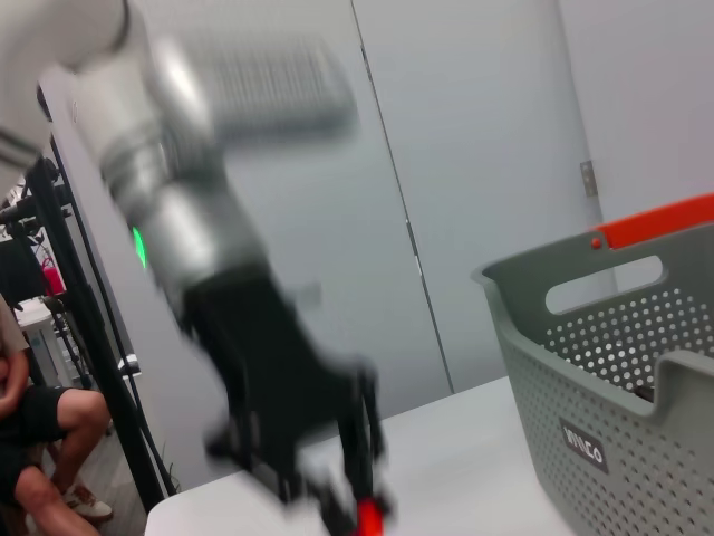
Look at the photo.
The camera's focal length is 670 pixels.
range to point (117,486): 2688 mm.
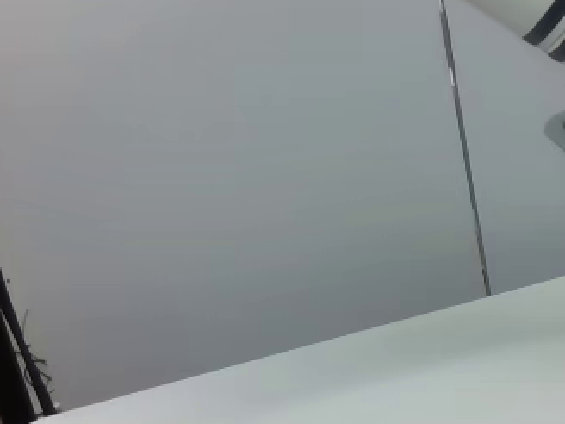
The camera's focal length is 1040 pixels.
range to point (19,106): 850 mm.
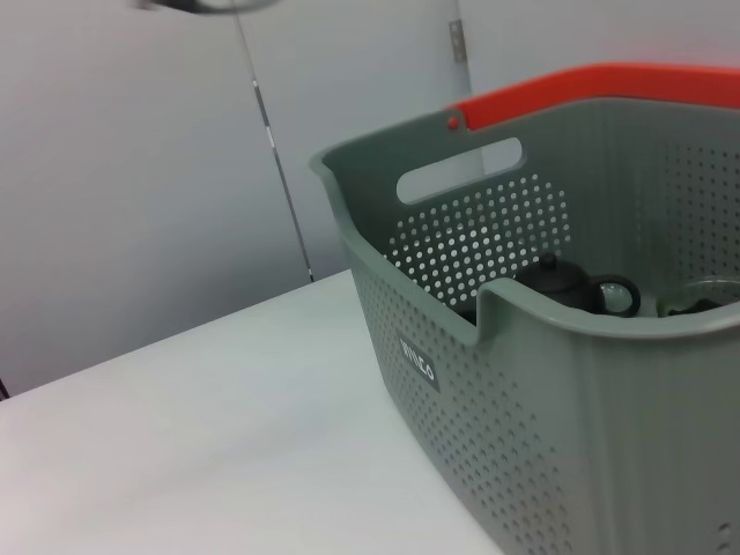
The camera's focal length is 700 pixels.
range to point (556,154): 587 mm.
